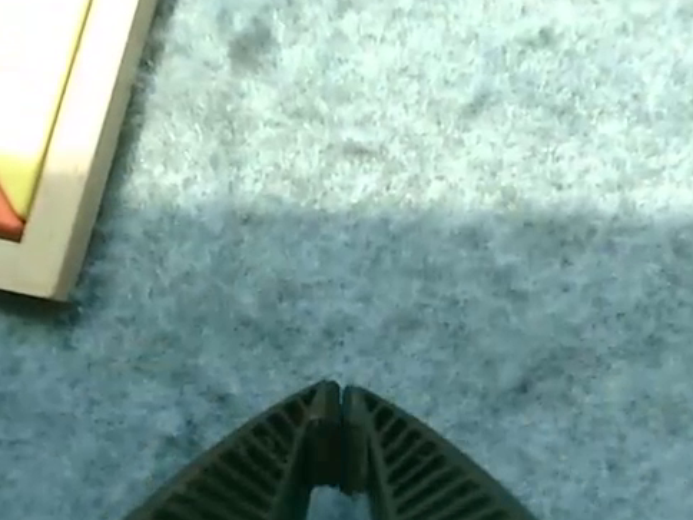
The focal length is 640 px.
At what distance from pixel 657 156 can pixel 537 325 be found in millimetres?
48

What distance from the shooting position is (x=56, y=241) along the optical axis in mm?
133

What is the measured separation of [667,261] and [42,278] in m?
0.131

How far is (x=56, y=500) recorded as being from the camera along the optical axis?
0.133 m

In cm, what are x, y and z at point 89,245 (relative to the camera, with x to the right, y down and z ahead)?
(-5.5, -0.3, 14.2)

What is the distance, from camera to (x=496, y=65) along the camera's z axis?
148mm

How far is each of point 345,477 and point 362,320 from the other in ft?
0.117

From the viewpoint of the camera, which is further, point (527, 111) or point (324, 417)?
point (527, 111)

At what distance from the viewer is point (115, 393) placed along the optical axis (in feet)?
0.447

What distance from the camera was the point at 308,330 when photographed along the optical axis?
0.452ft

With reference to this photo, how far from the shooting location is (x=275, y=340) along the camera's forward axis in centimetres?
13.7

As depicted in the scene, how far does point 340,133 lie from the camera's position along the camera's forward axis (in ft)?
0.476

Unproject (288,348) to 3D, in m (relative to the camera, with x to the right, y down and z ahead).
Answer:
(-0.012, 0.019, 0.137)

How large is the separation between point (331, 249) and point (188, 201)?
33 millimetres

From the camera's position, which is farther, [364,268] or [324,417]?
[364,268]

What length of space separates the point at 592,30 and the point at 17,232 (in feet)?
0.434

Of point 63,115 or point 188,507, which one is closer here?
point 188,507

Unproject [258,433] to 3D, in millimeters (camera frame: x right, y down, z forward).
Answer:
(-15, 29, 109)

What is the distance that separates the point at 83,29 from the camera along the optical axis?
0.141 m

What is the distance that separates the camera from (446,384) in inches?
5.33
